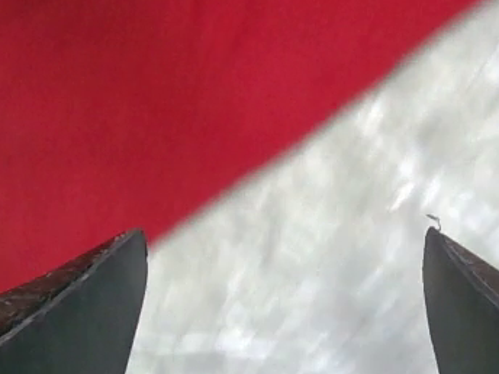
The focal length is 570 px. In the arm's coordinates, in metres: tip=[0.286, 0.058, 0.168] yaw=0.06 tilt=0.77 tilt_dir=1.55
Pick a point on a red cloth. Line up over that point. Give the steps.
Red cloth: pixel (84, 26)
Spot straight below the gripper: (273, 177)
Gap right in the picture: about -0.094 m
Gap up in the picture: about 0.078 m
Picture right, in the arm's axes = (cos(yaw), sin(yaw)) = (cos(0.06), sin(0.06)) = (0.998, 0.060)
Picture up, in the arm's axes = (-sin(yaw), cos(yaw)) = (-0.060, 0.998)
Move = gap right * picture right + gap up * picture up = -0.094 * (0.998, 0.060) + 0.078 * (-0.060, 0.998) = (-0.098, 0.072) m
Goal = tip + move = (0.286, 0.058) + (-0.098, 0.072) = (0.188, 0.130) m
Distance to move = sqrt((-0.098)^2 + 0.072^2) = 0.122 m
Lined up before the move (within 0.02 m)? 0.122 >= 0.02, so no
